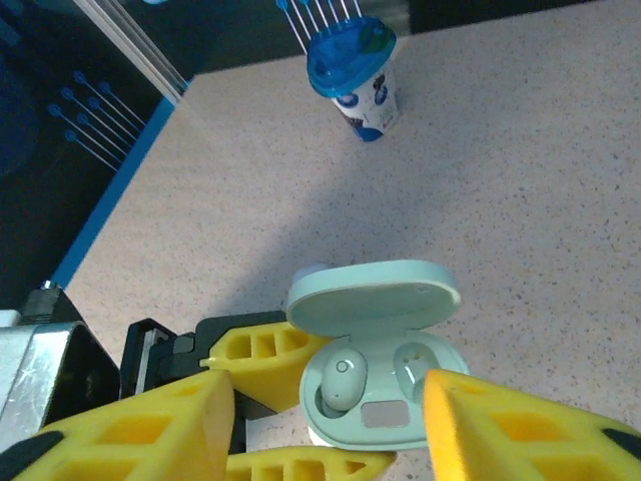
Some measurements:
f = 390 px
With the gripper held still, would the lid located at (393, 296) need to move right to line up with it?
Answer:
no
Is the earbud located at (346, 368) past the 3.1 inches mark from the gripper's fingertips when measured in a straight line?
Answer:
no
